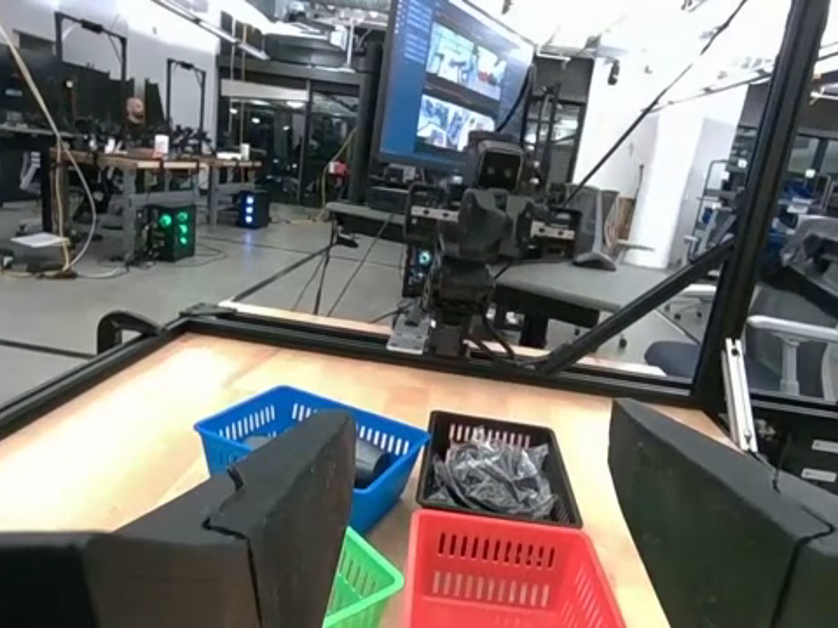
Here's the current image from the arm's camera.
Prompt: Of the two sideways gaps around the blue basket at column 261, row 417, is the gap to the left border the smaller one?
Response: yes

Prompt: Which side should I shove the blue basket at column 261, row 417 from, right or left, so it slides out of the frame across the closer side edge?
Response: right

